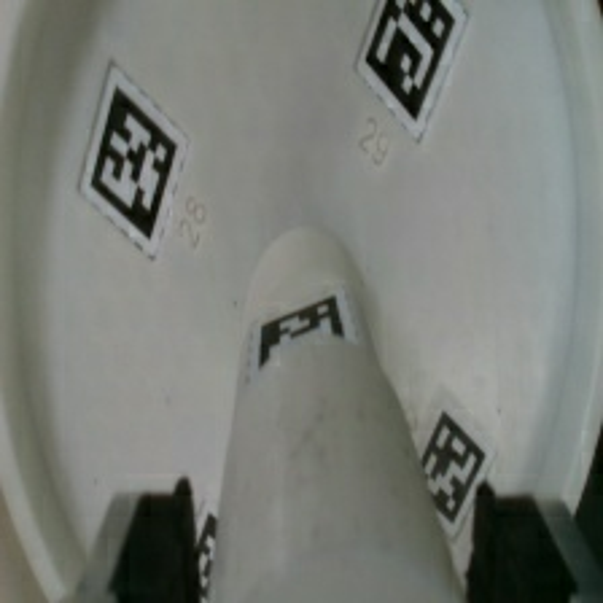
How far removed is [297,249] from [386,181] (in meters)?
0.03

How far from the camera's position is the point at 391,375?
0.15m

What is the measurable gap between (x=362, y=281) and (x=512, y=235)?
5.1 cm

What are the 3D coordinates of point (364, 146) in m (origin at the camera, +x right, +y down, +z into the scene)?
(0.019, -0.027, 0.136)

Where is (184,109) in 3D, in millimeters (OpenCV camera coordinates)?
(-37, -32, 130)

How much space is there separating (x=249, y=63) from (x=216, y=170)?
21mm

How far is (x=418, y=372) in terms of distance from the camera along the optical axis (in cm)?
15.1

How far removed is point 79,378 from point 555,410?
0.17m

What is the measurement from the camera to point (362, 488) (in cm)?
6.1

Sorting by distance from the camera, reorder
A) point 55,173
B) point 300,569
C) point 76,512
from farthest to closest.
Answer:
point 76,512, point 55,173, point 300,569

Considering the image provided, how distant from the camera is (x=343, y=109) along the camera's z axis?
0.13 m

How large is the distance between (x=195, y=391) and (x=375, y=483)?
3.87 inches

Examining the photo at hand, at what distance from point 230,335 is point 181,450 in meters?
0.03

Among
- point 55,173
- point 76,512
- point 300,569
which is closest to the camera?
point 300,569

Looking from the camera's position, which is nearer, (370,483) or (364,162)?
(370,483)

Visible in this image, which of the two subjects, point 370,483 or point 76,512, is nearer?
point 370,483

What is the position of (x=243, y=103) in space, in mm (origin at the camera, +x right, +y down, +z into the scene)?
(-19, -33, 131)

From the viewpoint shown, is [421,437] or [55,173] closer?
[55,173]

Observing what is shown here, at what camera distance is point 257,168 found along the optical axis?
0.14m

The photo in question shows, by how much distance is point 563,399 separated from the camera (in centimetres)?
15.1

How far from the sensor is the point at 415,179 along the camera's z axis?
5.45 inches

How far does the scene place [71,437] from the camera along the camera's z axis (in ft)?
0.49

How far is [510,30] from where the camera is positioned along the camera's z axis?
0.13 meters
